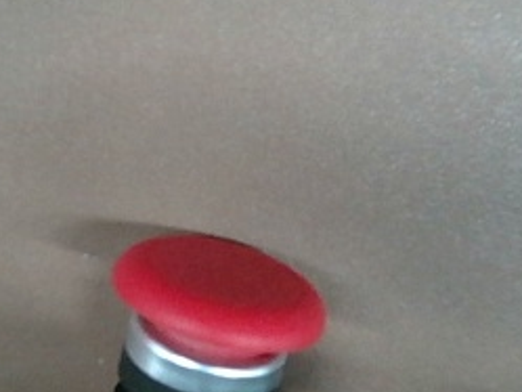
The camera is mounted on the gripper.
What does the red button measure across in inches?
1.5
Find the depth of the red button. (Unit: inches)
5.4
